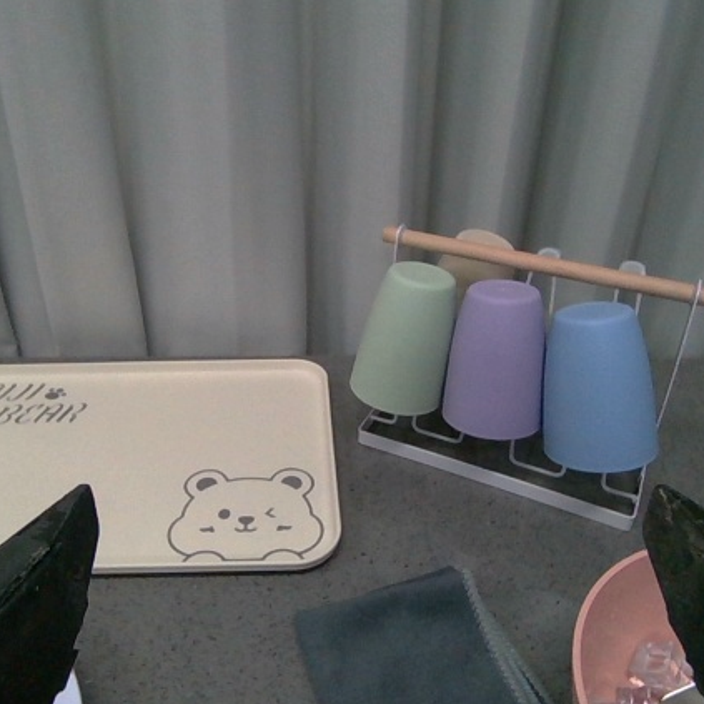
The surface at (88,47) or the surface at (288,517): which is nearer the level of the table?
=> the surface at (288,517)
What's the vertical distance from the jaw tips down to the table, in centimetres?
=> about 29.5 centimetres
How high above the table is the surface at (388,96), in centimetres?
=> about 26.8 centimetres
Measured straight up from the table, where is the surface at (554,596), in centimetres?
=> about 0.0 centimetres
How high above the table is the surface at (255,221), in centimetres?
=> about 15.4 centimetres
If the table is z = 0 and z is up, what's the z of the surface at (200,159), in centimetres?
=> about 21.6 centimetres
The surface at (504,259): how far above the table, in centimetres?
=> about 17.2 centimetres
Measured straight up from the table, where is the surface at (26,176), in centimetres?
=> about 20.6 centimetres
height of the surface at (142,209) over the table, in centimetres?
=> about 16.4 centimetres
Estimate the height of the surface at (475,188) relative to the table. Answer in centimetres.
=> about 17.8 centimetres
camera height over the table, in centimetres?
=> about 36.4 centimetres
